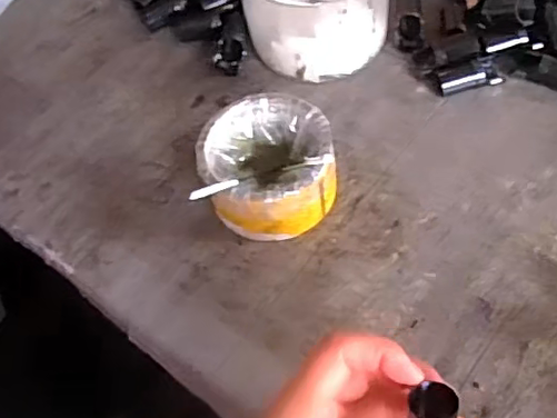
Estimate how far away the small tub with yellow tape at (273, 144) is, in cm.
42.8
